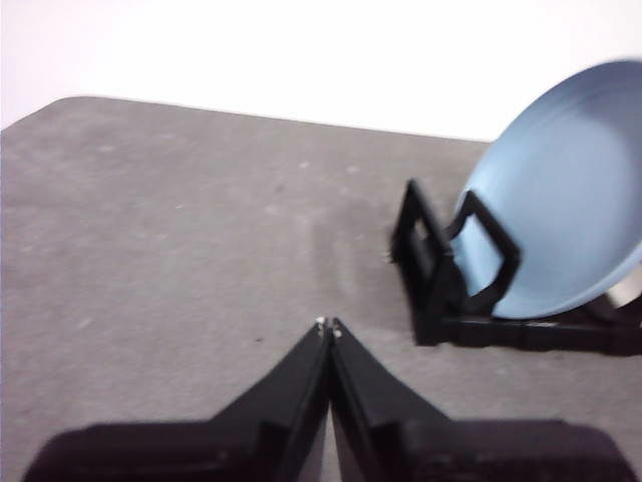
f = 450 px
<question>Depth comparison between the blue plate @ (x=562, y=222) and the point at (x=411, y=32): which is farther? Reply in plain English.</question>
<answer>Between the blue plate @ (x=562, y=222) and the point at (x=411, y=32), the object deeper in the scene is the point at (x=411, y=32).</answer>
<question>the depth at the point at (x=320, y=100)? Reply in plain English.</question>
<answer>The point at (x=320, y=100) lies at roughly 76 cm from the camera.</answer>
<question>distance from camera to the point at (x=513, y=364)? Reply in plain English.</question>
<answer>The depth at the point at (x=513, y=364) is 32 cm.</answer>
